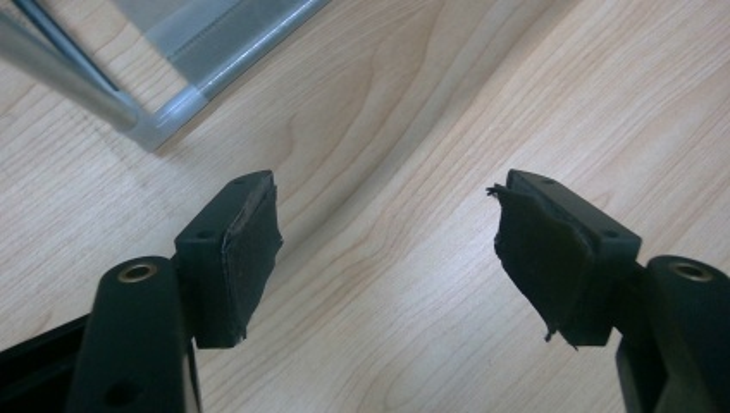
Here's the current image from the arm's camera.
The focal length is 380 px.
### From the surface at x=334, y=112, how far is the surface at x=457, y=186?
7.0 cm

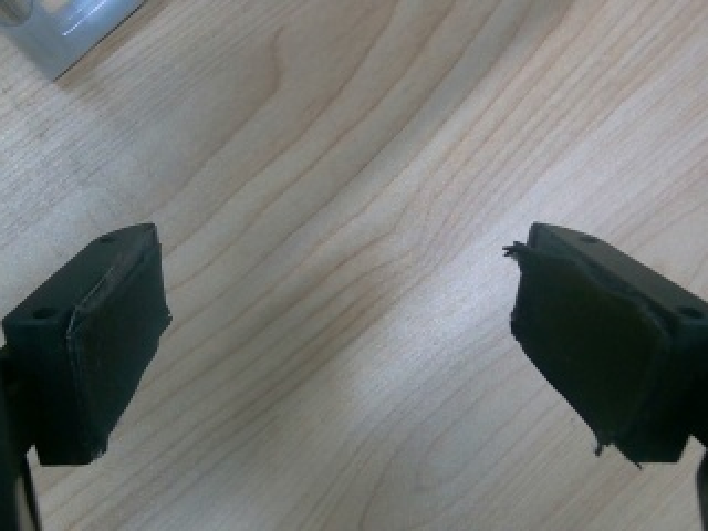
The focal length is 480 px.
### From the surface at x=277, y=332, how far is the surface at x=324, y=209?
3.9 cm

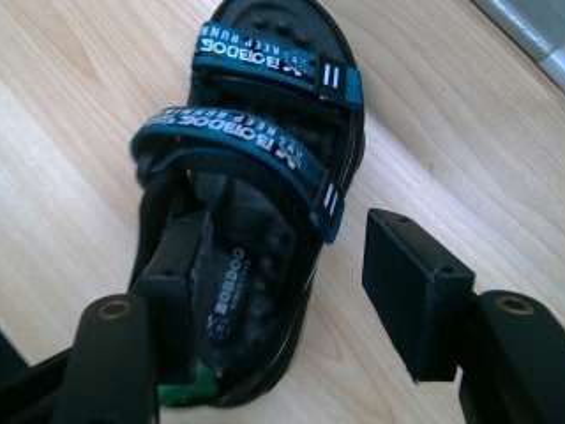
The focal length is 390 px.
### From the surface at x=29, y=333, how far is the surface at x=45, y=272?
3.1 cm

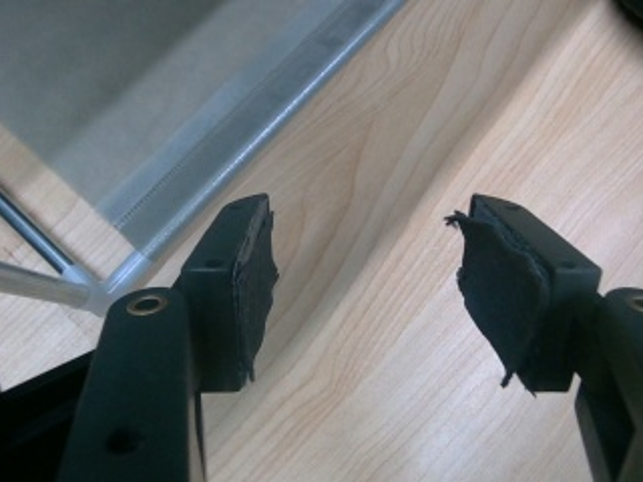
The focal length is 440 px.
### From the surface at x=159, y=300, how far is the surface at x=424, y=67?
22.2 cm

